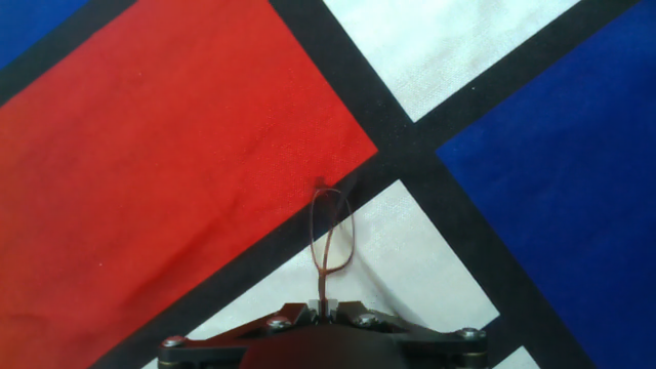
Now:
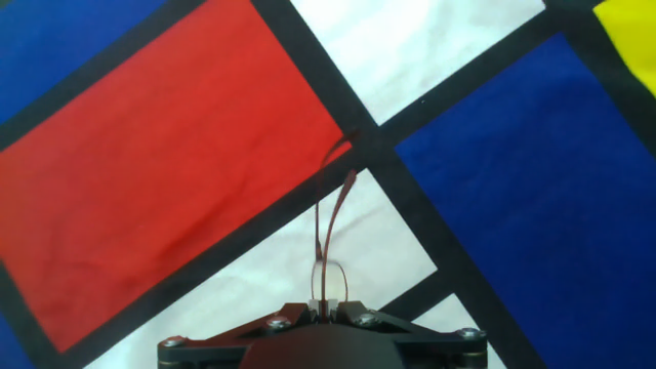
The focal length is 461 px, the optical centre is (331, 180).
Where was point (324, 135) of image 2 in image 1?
[340, 137]
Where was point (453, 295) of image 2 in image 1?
[522, 349]
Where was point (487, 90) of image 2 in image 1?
[560, 71]
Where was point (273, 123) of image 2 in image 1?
[271, 122]
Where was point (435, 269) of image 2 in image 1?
[496, 314]
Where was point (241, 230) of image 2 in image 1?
[233, 266]
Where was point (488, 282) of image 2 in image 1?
[569, 331]
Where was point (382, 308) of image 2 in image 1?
out of view
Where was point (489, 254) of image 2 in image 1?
[569, 293]
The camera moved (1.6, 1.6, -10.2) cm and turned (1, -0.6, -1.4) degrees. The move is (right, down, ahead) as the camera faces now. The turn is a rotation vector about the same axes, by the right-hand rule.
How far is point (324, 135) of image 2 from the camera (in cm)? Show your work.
Same point in image 1: (340, 137)
Lens distortion: small
Without the rotation = (340, 137) rotated by (-1, 0.6, 1.4) degrees = (346, 145)
Shift in x = 346 - 324 = 22 px
Pixels from centre = 346 - 331 = 15 px
Depth = (focal length · move right - pixels from centre · move ahead) / shift = (461 · 1.6 - 15 · (-10.2)) / 22 = (737.6 - (-153)) / 22 = 890.6 / 22 = 40.5 cm
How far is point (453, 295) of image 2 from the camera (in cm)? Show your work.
Same point in image 1: (522, 349)
Lens distortion: small
Without the rotation = (522, 349) rotated by (-1, 0.6, 1.4) degrees = (525, 364)
Shift in x = 525 - 453 = 72 px
Pixels from centre = 525 - 331 = 194 px
Depth = (focal length · move right - pixels from centre · move ahead) / shift = (461 · 1.6 - 194 · (-10.2)) / 72 = (737.6 - (-1978.8)) / 72 = 2716.4 / 72 = 37.7 cm
